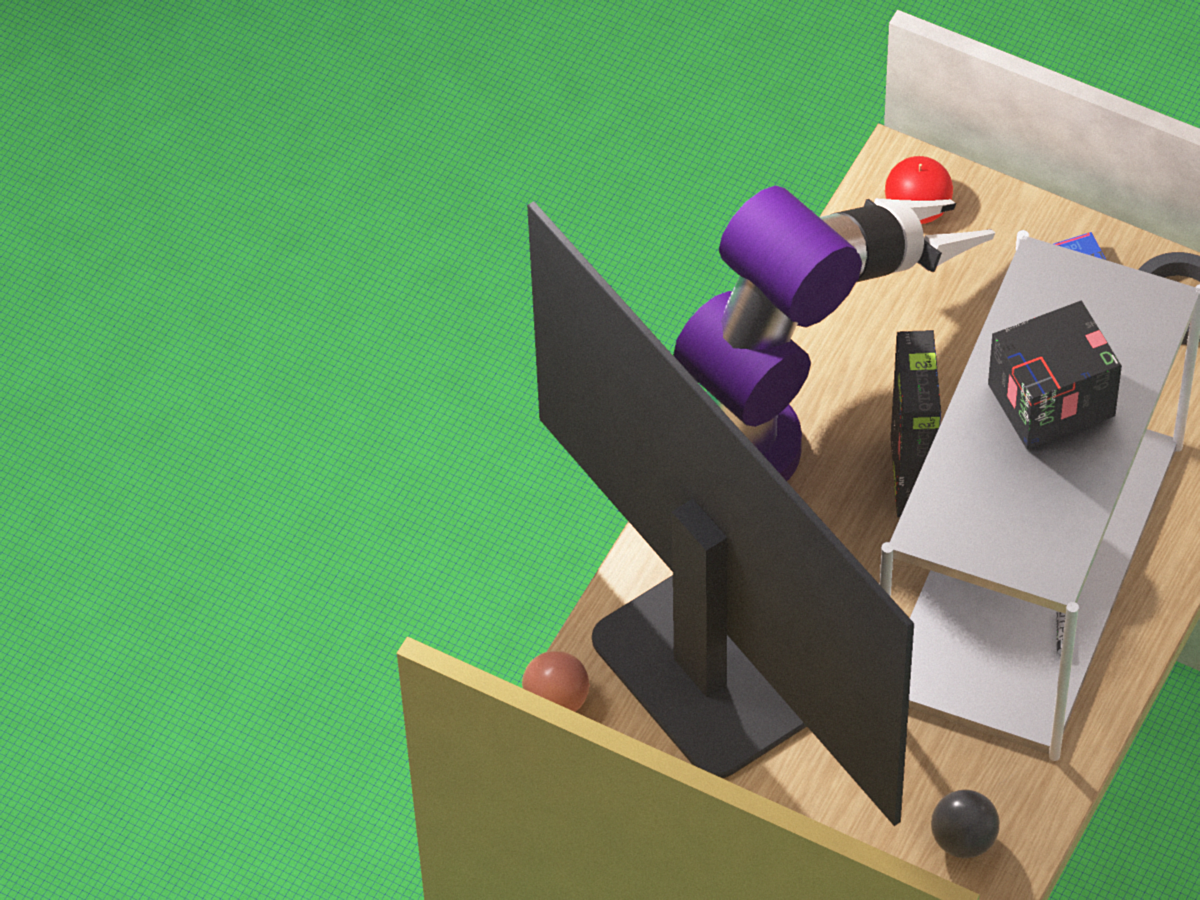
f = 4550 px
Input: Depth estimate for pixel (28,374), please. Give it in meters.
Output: Around 5.83 m
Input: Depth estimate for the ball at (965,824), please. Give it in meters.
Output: Around 4.38 m
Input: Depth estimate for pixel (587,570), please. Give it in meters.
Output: Around 5.65 m
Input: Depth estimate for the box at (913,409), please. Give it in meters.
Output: Around 4.49 m
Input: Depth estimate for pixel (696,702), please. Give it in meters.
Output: Around 4.52 m
